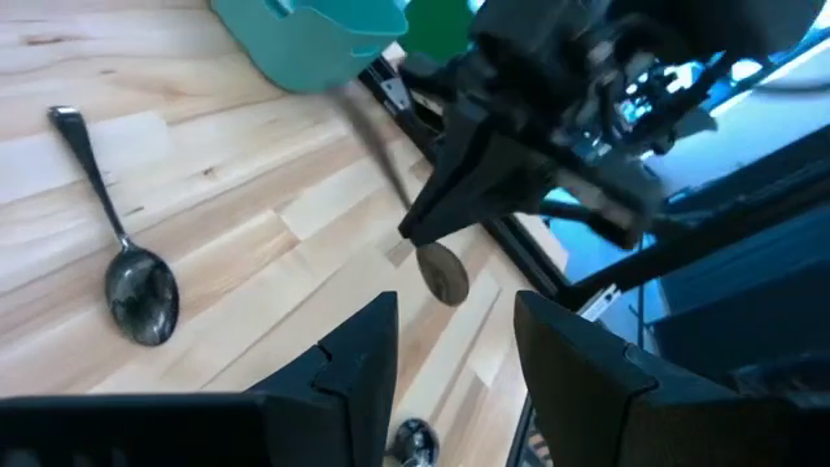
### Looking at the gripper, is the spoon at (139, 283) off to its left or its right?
left

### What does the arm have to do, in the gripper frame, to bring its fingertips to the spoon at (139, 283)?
20.4 cm left; 7.2 cm down; 16.2 cm forward

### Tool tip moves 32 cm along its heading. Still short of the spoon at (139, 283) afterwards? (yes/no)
no

